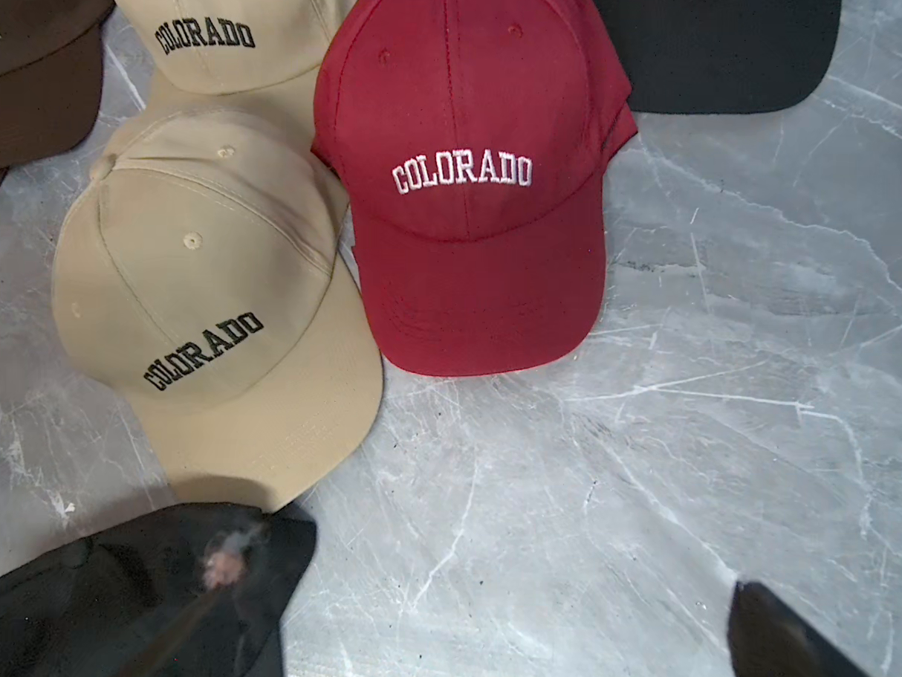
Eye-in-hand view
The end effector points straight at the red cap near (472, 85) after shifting 0.3 inches to the left and 3.0 inches up.
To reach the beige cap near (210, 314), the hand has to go left.
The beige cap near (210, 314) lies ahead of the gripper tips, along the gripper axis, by 8.1 inches.
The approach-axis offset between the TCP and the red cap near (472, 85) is 8.7 inches.
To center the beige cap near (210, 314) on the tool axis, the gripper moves 6.5 inches to the left and 1.5 inches down.
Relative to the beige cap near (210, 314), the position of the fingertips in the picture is lower.
